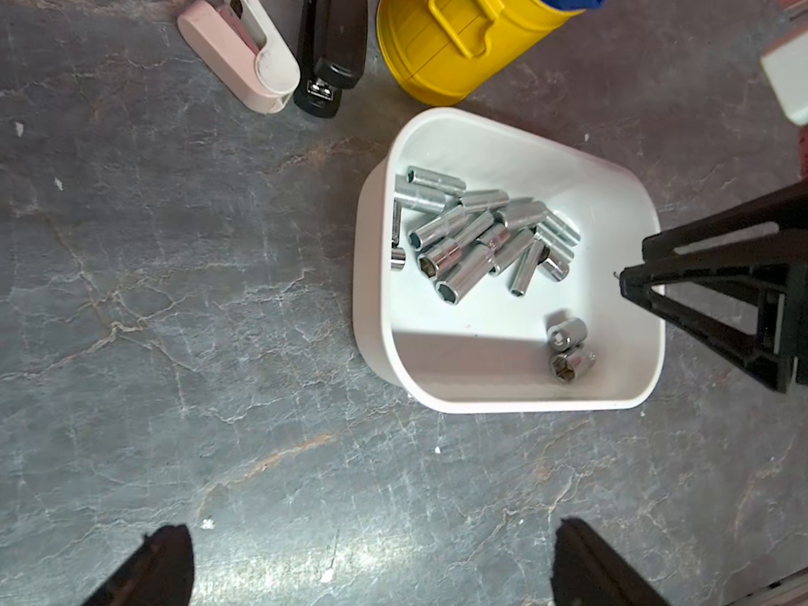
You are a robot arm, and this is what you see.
[request] If the yellow cup at x=458, y=16 were pushed straight toward the black stapler at x=332, y=19, which way would it move from the camera's view, right or left?
[reply] left
[request] Moving sideways at a steady speed, the small pink stapler at x=234, y=36 would exit the picture quickest by heading which way, left or right?
[reply] left
[request] Exchanging the yellow cup at x=458, y=16 with the small pink stapler at x=234, y=36, does the small pink stapler at x=234, y=36 travel toward the image's right or left side?
[reply] right
